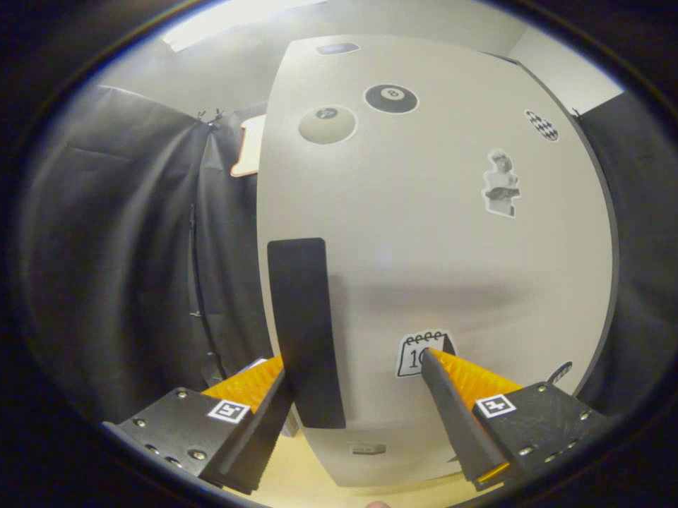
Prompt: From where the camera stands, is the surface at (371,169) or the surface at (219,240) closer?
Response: Should be the surface at (371,169).

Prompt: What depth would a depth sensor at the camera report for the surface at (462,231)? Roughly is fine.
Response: It's roughly 5 in from the lens.

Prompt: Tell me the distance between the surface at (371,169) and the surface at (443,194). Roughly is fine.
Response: I'd say 2 in.

